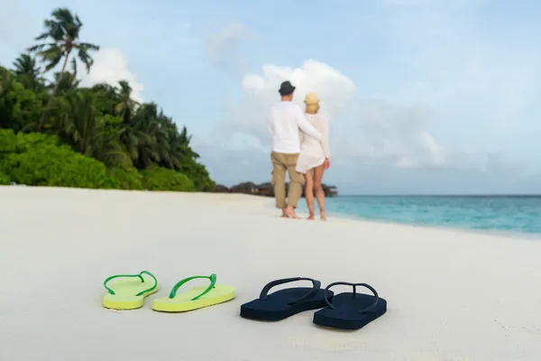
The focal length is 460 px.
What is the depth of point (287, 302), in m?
1.873
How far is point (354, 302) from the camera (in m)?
1.750
